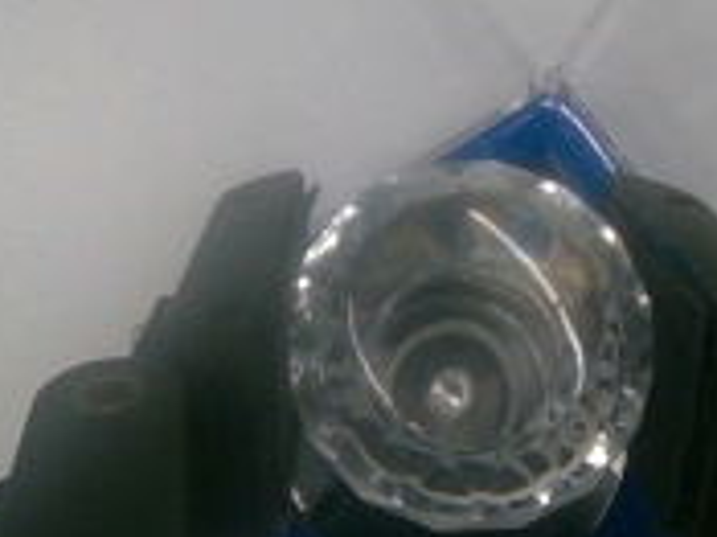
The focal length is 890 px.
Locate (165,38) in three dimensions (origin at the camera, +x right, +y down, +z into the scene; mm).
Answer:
(-39, -47, 181)

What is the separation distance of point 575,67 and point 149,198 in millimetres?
87

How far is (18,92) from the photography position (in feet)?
0.59

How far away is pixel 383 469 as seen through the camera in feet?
0.27

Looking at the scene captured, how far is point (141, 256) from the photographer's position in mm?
168

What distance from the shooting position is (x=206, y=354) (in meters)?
0.08

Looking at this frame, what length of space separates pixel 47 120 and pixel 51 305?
0.125 ft

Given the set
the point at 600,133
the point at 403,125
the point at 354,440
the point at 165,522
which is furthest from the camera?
the point at 403,125

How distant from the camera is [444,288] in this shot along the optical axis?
3.40 inches

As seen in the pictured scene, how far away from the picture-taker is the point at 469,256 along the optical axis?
86 mm

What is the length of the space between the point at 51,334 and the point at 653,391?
0.12 m

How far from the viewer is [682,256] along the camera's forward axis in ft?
0.28

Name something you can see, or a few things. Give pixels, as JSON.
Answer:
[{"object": "faceted clear glass stopper", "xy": [469, 346]}]

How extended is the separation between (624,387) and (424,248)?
2.3cm

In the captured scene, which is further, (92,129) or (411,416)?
(92,129)

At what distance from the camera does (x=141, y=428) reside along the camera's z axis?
2.74 inches

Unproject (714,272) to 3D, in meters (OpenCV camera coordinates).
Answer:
(0.033, 0.000, 0.081)

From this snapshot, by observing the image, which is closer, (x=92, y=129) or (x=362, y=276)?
(x=362, y=276)
